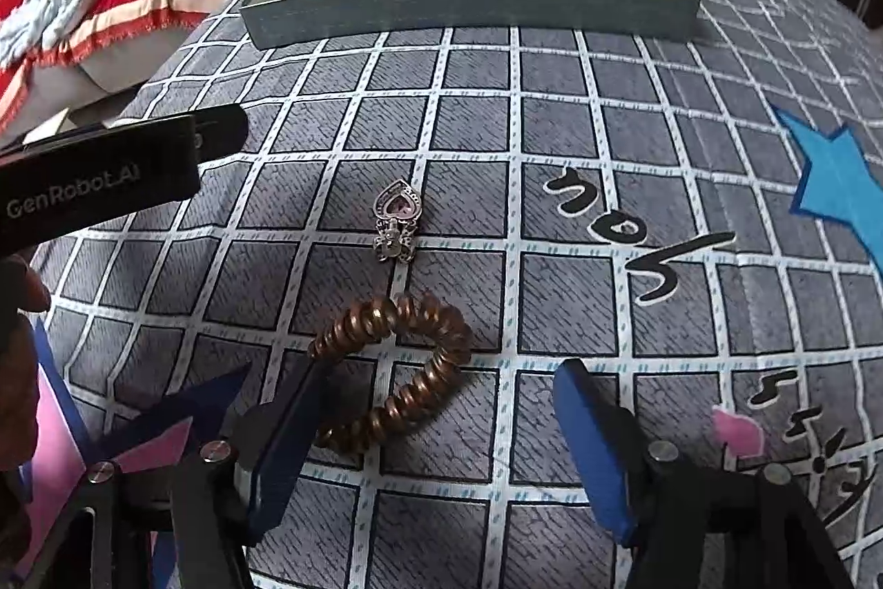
[INFO] the silver heart pendant width: 0.017 m
[INFO] range to the grey-green jewelry tray: 0.220 m
[INFO] the grey-green jewelry tray @ [471, 10] → the silver heart pendant @ [398, 221] length: 0.151 m
